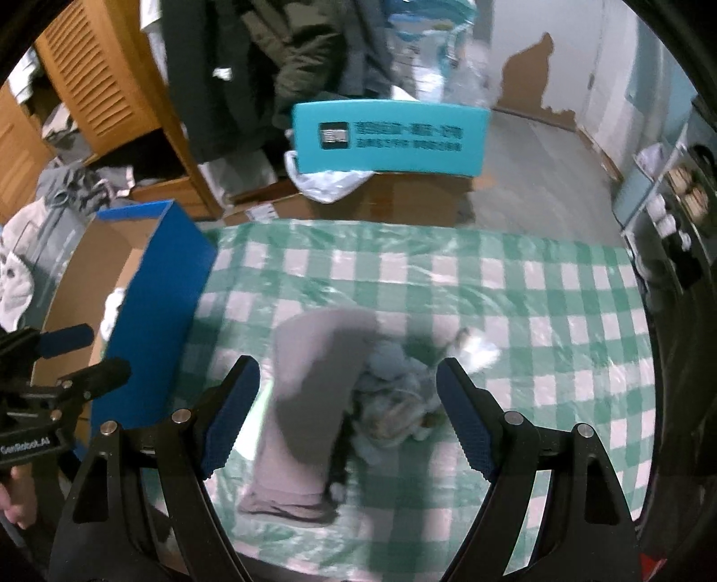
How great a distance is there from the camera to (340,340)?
221mm

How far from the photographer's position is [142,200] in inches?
31.67

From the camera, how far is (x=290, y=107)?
39.5 cm

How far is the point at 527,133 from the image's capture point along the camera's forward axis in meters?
1.02

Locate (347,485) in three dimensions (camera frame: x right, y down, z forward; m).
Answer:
(0.000, 0.185, 0.213)

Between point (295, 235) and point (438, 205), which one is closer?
point (295, 235)

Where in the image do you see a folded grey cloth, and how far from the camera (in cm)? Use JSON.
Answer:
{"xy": [313, 403], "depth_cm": 18.9}

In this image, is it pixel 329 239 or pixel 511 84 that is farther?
pixel 511 84

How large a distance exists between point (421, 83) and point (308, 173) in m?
0.27

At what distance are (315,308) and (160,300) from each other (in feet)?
0.58

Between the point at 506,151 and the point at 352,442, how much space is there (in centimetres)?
125.5

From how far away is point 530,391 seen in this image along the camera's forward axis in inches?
9.20

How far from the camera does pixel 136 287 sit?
0.21m

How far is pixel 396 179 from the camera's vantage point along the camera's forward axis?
489 mm

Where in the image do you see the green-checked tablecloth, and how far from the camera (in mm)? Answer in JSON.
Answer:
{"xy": [537, 286], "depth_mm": 277}

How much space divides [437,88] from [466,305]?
0.39 metres

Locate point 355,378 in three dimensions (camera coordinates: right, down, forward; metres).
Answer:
(0.006, 0.066, 0.200)

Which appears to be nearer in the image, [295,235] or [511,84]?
[295,235]

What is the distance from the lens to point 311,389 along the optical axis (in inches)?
7.72
